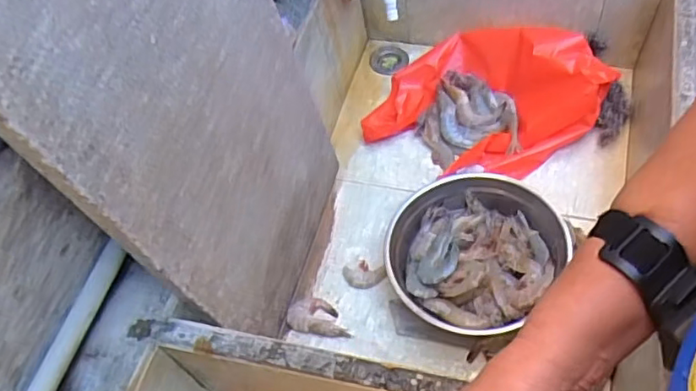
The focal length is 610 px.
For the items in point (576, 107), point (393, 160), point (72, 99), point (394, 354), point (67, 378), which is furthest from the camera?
point (393, 160)

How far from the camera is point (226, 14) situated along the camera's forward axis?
2.007ft

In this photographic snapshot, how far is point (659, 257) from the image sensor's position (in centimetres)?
31.8

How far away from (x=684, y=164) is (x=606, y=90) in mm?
568

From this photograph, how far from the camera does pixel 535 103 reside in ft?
2.85

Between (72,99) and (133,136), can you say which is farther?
(133,136)

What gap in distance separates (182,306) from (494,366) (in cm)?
39.6

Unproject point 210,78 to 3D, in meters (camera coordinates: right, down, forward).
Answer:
(-0.125, -0.108, 0.593)

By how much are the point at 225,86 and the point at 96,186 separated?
185 mm

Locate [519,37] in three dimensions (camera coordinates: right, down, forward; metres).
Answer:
(0.256, -0.233, 0.891)

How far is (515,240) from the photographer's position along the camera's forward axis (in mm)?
771

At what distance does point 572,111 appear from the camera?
833 mm

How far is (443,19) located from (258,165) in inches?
18.06

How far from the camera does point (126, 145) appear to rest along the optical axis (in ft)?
1.63

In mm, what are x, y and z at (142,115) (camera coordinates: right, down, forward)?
(-161, -63, 511)

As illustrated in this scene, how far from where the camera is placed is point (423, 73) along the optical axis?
0.94m

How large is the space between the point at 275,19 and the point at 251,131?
5.22 inches

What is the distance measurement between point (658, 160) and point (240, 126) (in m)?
0.42

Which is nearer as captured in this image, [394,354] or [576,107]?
[394,354]

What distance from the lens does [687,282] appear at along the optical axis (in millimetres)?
319

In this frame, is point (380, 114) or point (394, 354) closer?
point (394, 354)

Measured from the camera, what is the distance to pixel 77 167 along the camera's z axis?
1.488 ft

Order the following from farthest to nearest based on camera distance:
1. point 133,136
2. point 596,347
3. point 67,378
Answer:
point 67,378 → point 133,136 → point 596,347
